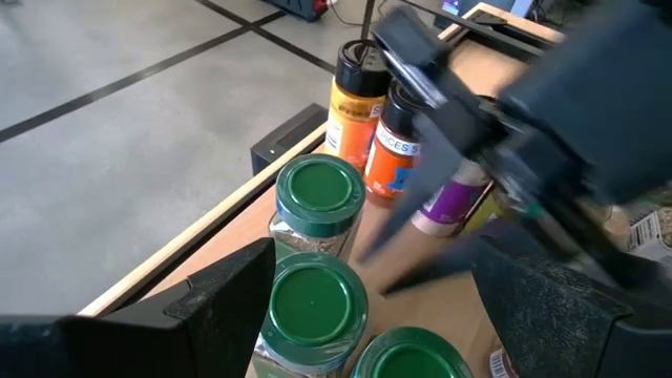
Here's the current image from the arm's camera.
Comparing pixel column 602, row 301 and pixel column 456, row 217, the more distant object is pixel column 456, row 217.
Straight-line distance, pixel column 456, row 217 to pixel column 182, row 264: 8.1 in.
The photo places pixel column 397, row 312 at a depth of 9.5 in.
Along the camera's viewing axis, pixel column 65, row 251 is 44.6 in out.
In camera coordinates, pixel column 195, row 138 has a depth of 59.9 in.
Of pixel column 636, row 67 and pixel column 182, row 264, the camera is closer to pixel column 636, row 67.
